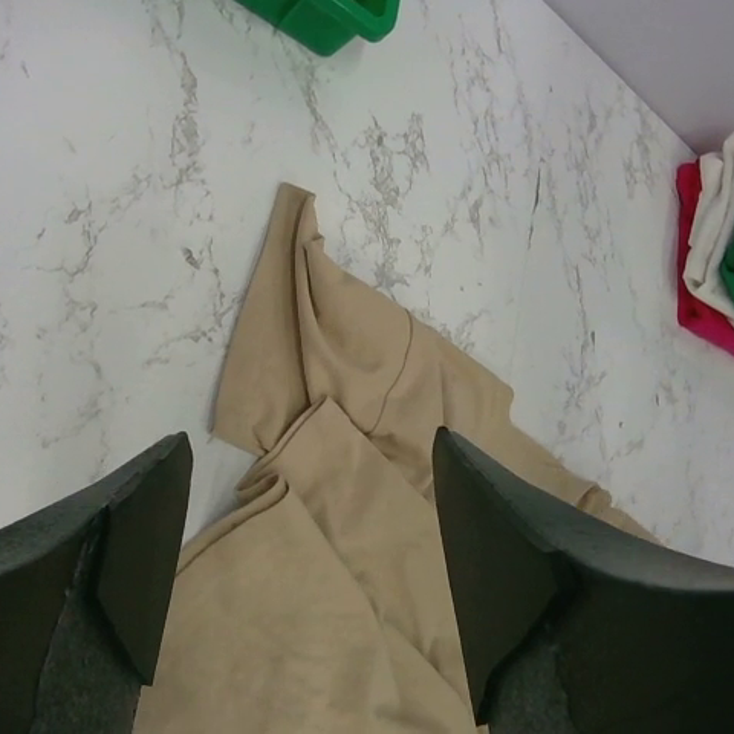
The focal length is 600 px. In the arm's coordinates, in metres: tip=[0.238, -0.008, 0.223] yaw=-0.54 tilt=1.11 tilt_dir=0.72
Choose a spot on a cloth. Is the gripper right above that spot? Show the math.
Cloth: pixel (312, 623)
Where the gripper would land: (107, 452)
Gap right in the image ~ 0.134 m
Gap up in the image ~ -0.110 m
Image right, in the arm's axes = (cos(yaw), sin(yaw)) = (cos(-0.54), sin(-0.54)) = (0.858, -0.514)
Image up, in the arm's axes = (-sin(yaw), cos(yaw)) = (0.514, 0.858)
Move = gap right * image right + gap up * image up = 0.134 * (0.858, -0.514) + (-0.110) * (0.514, 0.858) = (0.058, -0.163) m
Goal = tip + move = (0.238, -0.008) + (0.058, -0.163) = (0.296, -0.171) m
Length of the move = sqrt(0.058**2 + (-0.163)**2) = 0.173 m
Lined up (within 0.02 m)? 0.173 >= 0.02, so no
